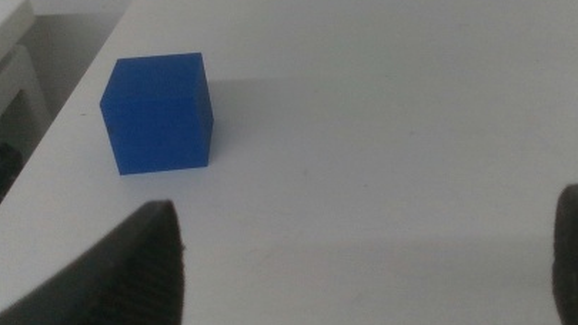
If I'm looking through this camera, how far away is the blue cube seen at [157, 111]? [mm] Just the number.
365
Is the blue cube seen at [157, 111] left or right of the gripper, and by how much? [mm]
left 113
